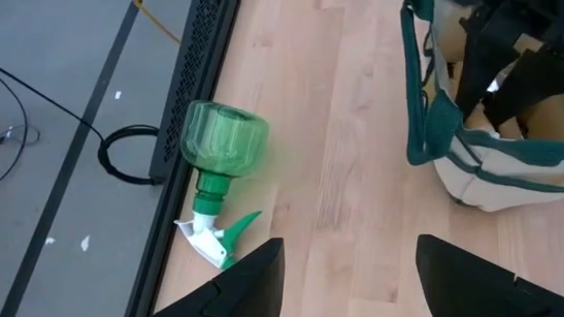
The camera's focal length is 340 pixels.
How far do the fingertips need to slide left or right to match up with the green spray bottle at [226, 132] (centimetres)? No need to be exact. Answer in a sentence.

The side-to-side move that centers the gripper on the green spray bottle is 10 centimeters left.

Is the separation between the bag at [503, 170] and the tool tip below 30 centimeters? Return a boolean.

true

